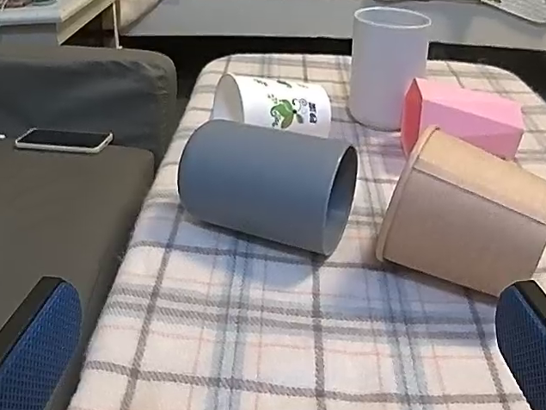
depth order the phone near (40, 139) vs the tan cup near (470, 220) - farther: The phone.
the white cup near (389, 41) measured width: 67 mm.
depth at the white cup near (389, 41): 446 mm.
